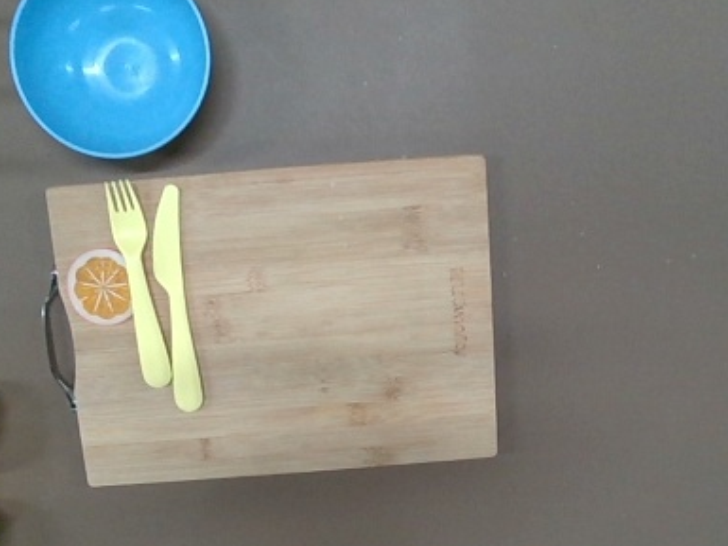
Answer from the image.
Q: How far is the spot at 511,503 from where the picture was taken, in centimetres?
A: 59.8 centimetres.
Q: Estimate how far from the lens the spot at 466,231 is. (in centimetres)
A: 55.7 centimetres.
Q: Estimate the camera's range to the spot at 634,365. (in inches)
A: 23.2 inches.
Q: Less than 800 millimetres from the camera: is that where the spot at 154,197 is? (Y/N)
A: Y.
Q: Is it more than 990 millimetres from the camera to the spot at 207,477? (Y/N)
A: N.
